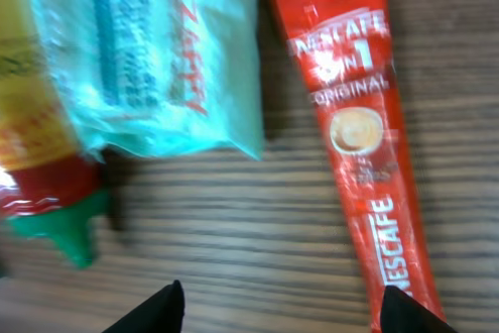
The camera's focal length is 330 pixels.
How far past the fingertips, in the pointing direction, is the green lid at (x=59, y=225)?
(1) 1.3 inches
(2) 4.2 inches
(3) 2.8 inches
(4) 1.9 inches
4
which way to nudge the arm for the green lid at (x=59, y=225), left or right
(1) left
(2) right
1
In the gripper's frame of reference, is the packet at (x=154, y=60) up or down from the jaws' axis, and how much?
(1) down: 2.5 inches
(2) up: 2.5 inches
2
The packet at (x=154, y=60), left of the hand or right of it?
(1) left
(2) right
1
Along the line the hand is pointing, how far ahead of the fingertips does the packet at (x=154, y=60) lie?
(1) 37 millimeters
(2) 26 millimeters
1
